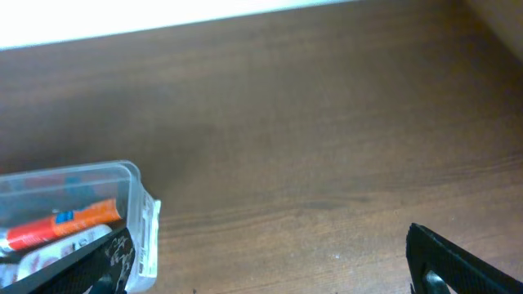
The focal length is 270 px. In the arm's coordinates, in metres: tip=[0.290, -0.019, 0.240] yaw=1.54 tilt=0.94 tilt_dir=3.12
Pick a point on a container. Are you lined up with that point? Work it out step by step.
Container: pixel (41, 193)
Going straight down, the gripper lands at: (260, 278)
Offset right in the image ≈ -0.252 m
Offset up in the image ≈ 0.080 m
Image right, in the arm's axes = (cos(yaw), sin(yaw)) = (cos(1.54), sin(1.54)) = (0.031, 1.000)
Image up, in the arm's axes = (-sin(yaw), cos(yaw)) = (-1.000, 0.031)
Move = offset right × image right + offset up × image up = -0.252 × (0.031, 1.000) + 0.080 × (-1.000, 0.031) = (-0.088, -0.250) m
Goal = tip + move = (0.290, -0.019) + (-0.088, -0.250) = (0.202, -0.269) m
Distance to move = √((-0.088)² + (-0.250)²) = 0.265 m
Lined up (within 0.02 m)? 0.265 ≥ 0.02, so no
